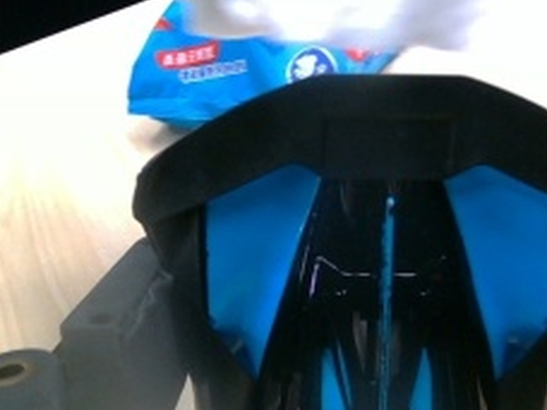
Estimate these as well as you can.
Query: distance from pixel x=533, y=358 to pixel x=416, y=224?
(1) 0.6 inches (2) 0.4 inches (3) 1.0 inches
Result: (3)
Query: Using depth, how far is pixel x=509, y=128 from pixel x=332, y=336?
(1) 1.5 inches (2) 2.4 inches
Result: (1)
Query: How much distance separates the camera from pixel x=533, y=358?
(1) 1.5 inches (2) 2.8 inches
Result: (2)
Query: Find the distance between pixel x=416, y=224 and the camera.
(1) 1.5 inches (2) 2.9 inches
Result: (2)
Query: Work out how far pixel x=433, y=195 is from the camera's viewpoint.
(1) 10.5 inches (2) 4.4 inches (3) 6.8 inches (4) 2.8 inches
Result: (4)
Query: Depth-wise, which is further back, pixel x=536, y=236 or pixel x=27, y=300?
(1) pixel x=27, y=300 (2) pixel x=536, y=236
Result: (1)
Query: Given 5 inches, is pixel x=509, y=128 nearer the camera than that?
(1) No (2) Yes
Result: (2)
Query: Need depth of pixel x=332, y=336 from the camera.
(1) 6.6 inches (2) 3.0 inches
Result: (2)
